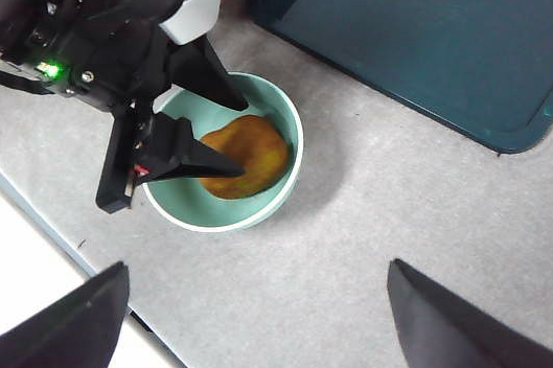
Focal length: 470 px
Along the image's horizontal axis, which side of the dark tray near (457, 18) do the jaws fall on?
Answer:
Left
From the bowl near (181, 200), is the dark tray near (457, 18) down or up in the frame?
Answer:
Up
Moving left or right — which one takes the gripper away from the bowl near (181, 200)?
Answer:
Right
